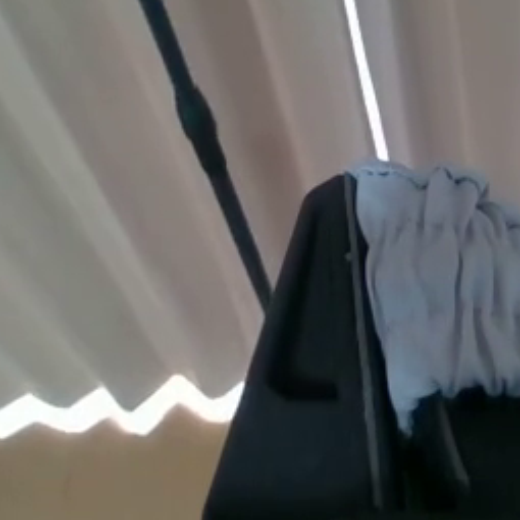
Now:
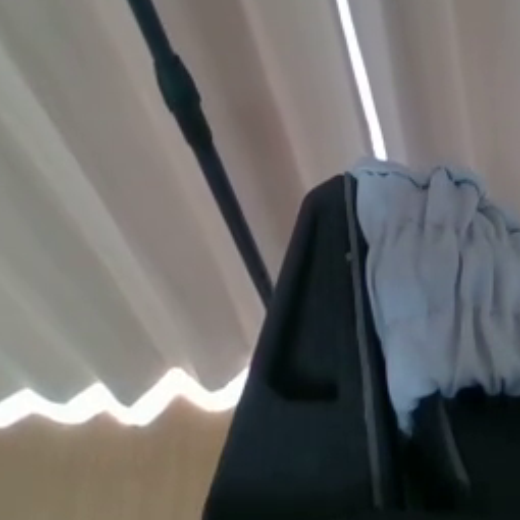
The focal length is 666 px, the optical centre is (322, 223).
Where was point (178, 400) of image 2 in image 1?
[179, 408]
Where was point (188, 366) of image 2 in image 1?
[190, 373]
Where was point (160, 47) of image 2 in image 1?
[181, 80]
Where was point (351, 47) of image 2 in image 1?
[363, 78]
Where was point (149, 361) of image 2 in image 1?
[152, 367]
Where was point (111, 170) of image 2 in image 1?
[123, 188]
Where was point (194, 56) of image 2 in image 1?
[210, 80]
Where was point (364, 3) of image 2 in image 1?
[376, 37]
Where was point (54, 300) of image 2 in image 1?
[59, 313]
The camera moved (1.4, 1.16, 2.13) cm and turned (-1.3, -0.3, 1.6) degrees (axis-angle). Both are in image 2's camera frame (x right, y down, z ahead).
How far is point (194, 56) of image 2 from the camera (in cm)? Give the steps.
In image 1: (210, 80)
Lens distortion: small
Corrected for the turn = (210, 80) rotated by (1.3, 0.3, -1.6) degrees = (209, 67)
Parallax in x = 209 - 194 = 15 px
Pixels from centre = 209 - 322 = -113 px
Depth = (focal length * move right - pixels from centre * move ahead) / parallax = (666 * 1.4 - (-113) * 2.13) / 15 = (932.4 - (-240.69)) / 15 = 1173.09 / 15 = 78.2 cm
